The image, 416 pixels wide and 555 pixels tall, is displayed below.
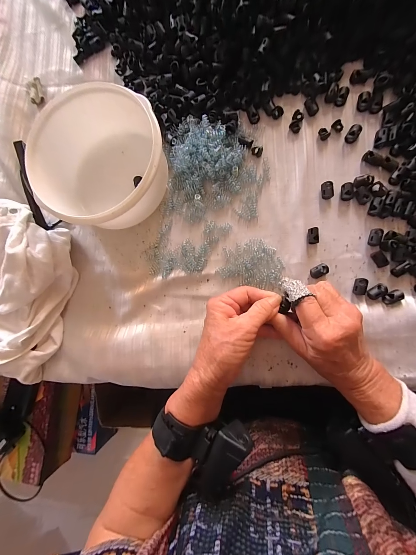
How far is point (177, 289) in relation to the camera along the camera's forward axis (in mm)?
311

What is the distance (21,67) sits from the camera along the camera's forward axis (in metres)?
0.36

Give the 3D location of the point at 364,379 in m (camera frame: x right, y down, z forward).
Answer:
(0.154, 0.100, 0.230)

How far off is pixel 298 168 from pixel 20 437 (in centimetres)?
91.4

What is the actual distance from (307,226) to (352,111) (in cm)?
15.8

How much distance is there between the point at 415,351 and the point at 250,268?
205 millimetres

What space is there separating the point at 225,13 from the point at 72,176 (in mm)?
274

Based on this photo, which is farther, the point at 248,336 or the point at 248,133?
the point at 248,133

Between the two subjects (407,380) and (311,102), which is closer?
(407,380)

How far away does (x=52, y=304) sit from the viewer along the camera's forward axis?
321mm

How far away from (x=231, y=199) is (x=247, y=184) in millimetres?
27

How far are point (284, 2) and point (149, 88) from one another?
18.5cm

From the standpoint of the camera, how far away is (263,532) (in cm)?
21.3

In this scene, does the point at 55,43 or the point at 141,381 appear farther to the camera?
the point at 55,43

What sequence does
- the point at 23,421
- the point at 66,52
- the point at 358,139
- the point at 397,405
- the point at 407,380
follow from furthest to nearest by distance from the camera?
the point at 23,421
the point at 66,52
the point at 358,139
the point at 407,380
the point at 397,405

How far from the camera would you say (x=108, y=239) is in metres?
0.33

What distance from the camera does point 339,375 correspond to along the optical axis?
23.2 cm

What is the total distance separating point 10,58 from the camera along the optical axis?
363 millimetres

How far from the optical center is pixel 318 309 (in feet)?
0.74

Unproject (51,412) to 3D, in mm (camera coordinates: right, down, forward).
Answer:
(-428, 368, 641)

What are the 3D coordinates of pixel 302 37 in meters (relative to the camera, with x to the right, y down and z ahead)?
(0.113, -0.285, 0.278)

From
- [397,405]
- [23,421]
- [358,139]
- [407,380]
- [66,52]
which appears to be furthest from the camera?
[23,421]

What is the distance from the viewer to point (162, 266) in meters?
0.31
